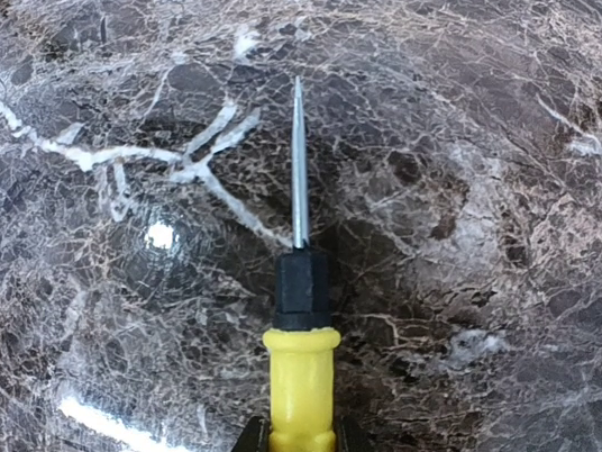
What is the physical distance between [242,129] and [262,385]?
7.6cm

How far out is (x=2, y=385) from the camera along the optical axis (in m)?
0.112

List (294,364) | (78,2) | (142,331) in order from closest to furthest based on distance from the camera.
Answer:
1. (294,364)
2. (142,331)
3. (78,2)

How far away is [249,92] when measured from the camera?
0.387 feet

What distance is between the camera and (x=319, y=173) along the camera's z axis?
0.109 meters

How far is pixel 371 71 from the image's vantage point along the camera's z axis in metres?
0.113

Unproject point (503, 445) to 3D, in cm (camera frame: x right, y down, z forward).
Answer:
(5.8, 6.2, 8.7)

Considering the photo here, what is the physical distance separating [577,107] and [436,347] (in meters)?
0.092

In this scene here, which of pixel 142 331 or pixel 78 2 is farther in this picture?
pixel 78 2

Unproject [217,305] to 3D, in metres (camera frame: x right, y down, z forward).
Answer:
(-0.024, 0.022, 0.106)

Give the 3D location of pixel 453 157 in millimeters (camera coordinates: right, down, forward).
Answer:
(44, -20, 105)

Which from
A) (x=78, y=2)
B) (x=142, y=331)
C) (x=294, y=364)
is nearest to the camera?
(x=294, y=364)

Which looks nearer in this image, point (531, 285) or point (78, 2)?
point (531, 285)

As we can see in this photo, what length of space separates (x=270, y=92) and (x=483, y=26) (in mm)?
78

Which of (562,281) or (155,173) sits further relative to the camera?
(155,173)

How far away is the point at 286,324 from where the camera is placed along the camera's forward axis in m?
0.089

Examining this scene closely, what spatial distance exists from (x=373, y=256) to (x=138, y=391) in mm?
82

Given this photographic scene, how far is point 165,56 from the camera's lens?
12.6 cm

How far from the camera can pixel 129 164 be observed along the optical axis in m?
0.119

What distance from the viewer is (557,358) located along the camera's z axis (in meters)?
0.089

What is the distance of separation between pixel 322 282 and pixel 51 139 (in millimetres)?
120

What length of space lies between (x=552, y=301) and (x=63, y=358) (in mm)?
157

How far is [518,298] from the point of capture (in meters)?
0.095
